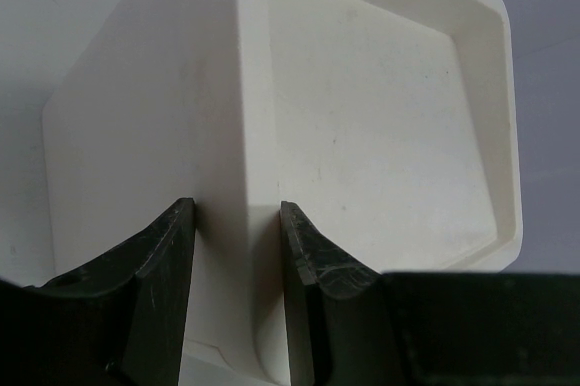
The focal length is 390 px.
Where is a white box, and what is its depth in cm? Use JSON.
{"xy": [318, 66], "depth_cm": 21.1}
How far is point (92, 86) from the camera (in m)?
0.23
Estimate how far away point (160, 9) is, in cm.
16.3
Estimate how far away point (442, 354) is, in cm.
3.0
